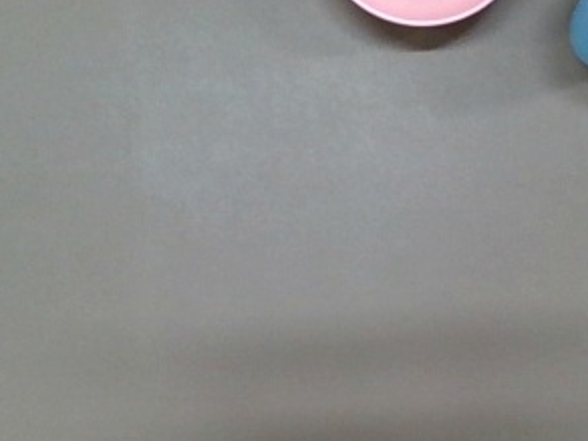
If you stretched a string from the point at (411, 27) straight to the point at (421, 131), how long would it be in mm? Digits only.
71
What's the distance from my viewpoint to the point at (411, 27) in mm? Digits only.
539
How far into the scene is the point at (45, 433), counting from the camera in mm? Digits only.
562
Estimate the distance that separates the point at (45, 433) and the point at (9, 317). Use mm. Digits only.
88
Can you tell how far the point at (9, 317) is from the camera in mm? Digits only.
562
Give me the direct distance from the point at (29, 15) to the point at (1, 391). Use mm. Digits only.
266
Depth to the point at (421, 131), please. Use mm. Digits only.
540
